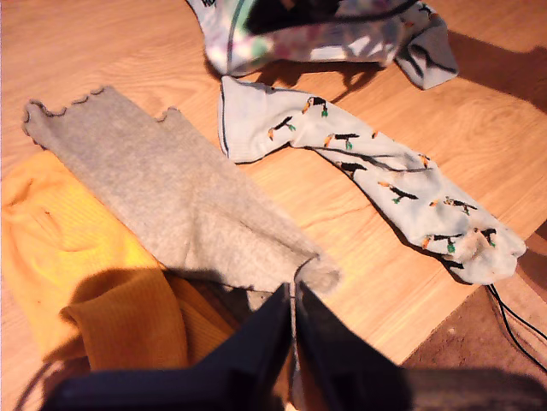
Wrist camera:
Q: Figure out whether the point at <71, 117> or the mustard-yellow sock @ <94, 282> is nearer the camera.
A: mustard-yellow sock @ <94, 282>
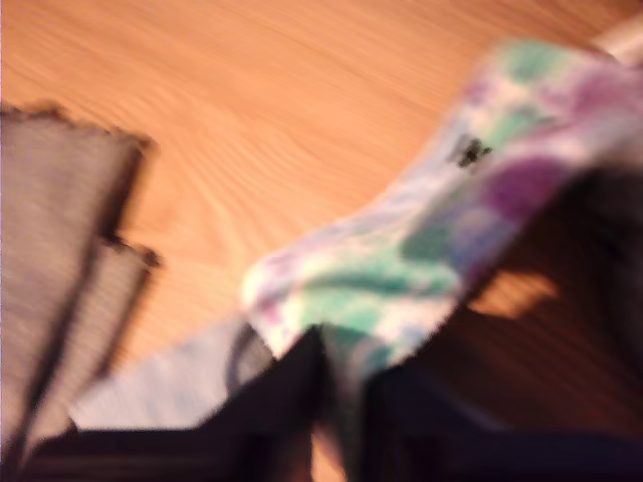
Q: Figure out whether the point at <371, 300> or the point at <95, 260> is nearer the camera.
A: point at <371, 300>
